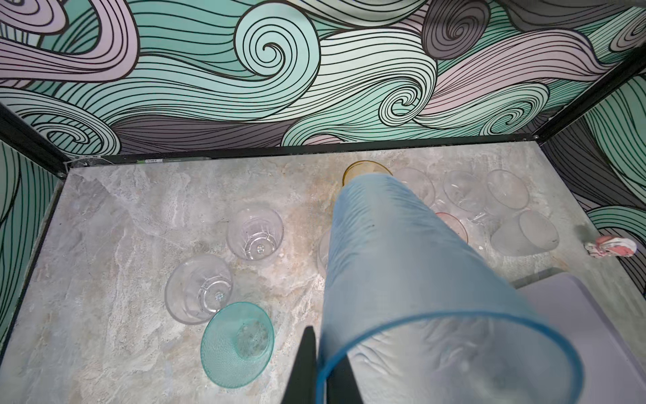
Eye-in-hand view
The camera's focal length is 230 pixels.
how much farther the surface at [568, 125] is than the surface at [519, 257] ... 14.2 centimetres.
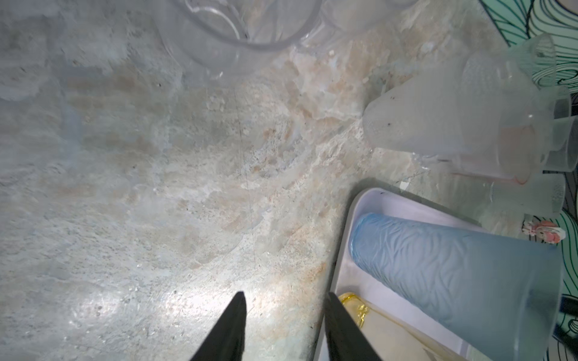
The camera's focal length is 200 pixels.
how much farther the surface at [160, 297] is than the surface at [93, 208] ... 2.3 centimetres.
